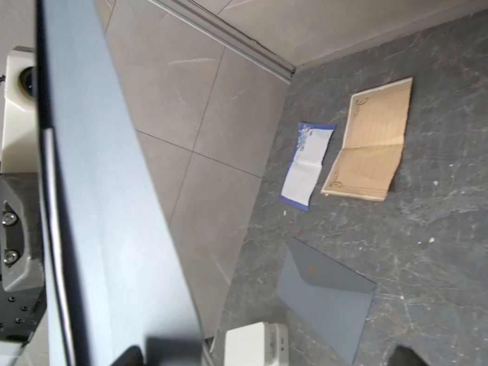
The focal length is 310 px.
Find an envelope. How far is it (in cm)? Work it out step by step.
Position in the image: (328, 294)
Opposite edges: (308, 324), (342, 265)
Apparent size = √((342 - 308)² + (324 - 265)²) = 68 px
Physical size ≈ 11.2 cm
Distance = focal length × physical size / apparent size = 310 × 11.2 / 68 = 51.1 cm
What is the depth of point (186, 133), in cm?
76.4
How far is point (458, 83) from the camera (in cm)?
41.3
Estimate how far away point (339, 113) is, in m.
0.608
